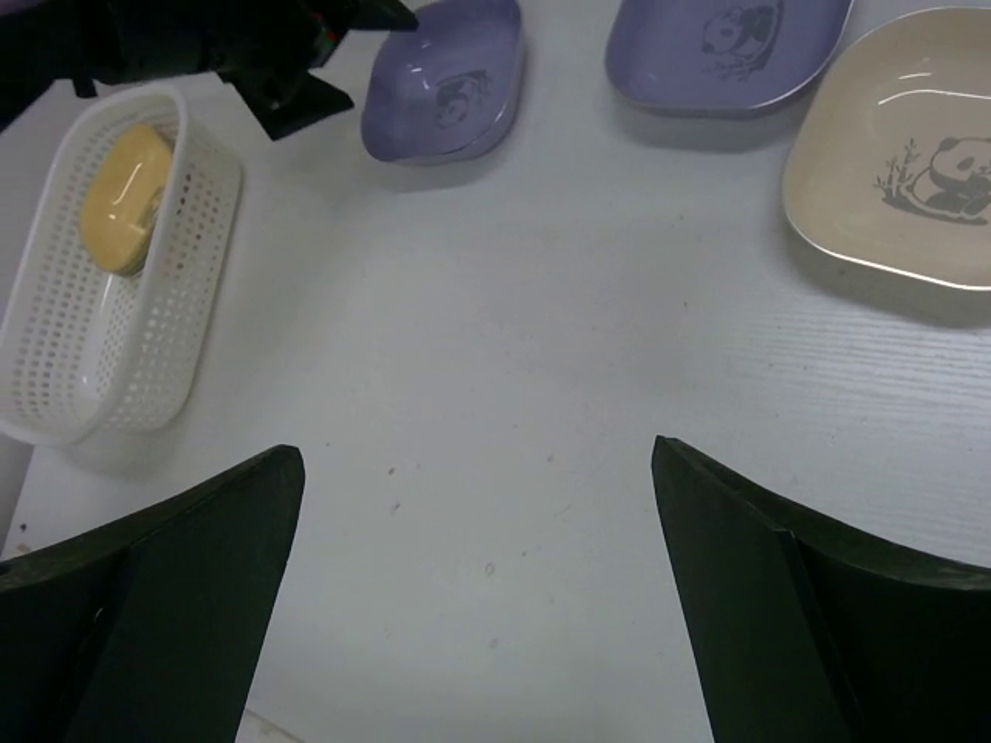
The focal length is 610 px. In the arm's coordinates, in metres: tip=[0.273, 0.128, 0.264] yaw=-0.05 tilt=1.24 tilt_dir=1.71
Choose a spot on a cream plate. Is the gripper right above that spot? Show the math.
Cream plate: pixel (889, 163)
Where the gripper would land: (691, 523)
Offset right in the image ≈ 0.132 m
Offset up in the image ≈ 0.189 m
Image right, in the arm's axes = (cos(yaw), sin(yaw)) = (cos(-0.05), sin(-0.05)) = (0.999, -0.050)
Image up, in the arm's axes = (-sin(yaw), cos(yaw)) = (0.050, 0.999)
Move = offset right × image right + offset up × image up = 0.132 × (0.999, -0.050) + 0.189 × (0.050, 0.999) = (0.141, 0.182) m
Goal = tip + move = (0.273, 0.128) + (0.141, 0.182) = (0.414, 0.310) m
Length of the move = √(0.141² + 0.182²) = 0.230 m
Lined up (within 0.02 m)? 0.230 ≥ 0.02, so no
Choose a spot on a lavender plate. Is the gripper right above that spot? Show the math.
Lavender plate: pixel (686, 58)
Where the gripper would land: (691, 523)
Offset right in the image ≈ 0.034 m
Offset up in the image ≈ 0.303 m
Image right, in the arm's axes = (cos(yaw), sin(yaw)) = (cos(-0.05), sin(-0.05)) = (0.999, -0.050)
Image up, in the arm's axes = (-sin(yaw), cos(yaw)) = (0.050, 0.999)
Move = offset right × image right + offset up × image up = 0.034 × (0.999, -0.050) + 0.303 × (0.050, 0.999) = (0.049, 0.301) m
Goal = tip + move = (0.273, 0.128) + (0.049, 0.301) = (0.322, 0.429) m
Length of the move = √(0.049² + 0.301²) = 0.305 m
Lined up (within 0.02 m)? 0.305 ≥ 0.02, so no
